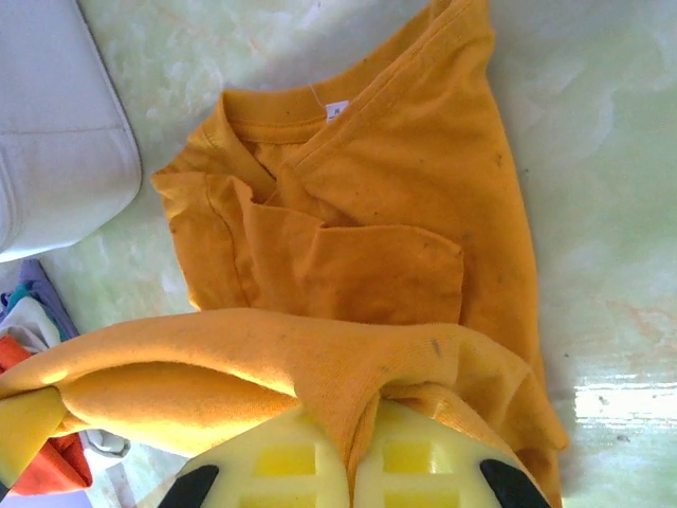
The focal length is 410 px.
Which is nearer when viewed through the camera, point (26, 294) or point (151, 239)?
point (151, 239)

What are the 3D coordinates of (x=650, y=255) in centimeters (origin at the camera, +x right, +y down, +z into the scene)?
(11.4, 0.0, 15.1)

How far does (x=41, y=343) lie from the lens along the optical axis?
43.8 cm

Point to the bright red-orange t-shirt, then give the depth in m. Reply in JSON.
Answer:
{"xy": [42, 472], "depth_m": 0.424}

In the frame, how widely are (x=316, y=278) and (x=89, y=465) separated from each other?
0.406 m

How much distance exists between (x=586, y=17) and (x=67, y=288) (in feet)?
1.698

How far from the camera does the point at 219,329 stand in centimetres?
12.7

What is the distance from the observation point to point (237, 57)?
0.231 meters

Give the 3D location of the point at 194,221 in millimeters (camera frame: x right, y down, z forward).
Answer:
(-97, -22, 269)

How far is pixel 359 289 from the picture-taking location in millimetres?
207

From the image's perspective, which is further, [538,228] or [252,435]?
[538,228]

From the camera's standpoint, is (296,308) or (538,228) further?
(296,308)

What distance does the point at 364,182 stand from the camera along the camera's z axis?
19.2cm

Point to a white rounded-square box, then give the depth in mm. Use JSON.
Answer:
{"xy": [53, 139], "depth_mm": 262}

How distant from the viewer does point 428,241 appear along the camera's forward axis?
0.600 ft

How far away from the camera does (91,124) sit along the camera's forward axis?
0.920 feet

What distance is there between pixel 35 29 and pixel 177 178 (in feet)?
0.446

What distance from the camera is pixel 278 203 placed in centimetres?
22.4

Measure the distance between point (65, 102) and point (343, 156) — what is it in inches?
8.18
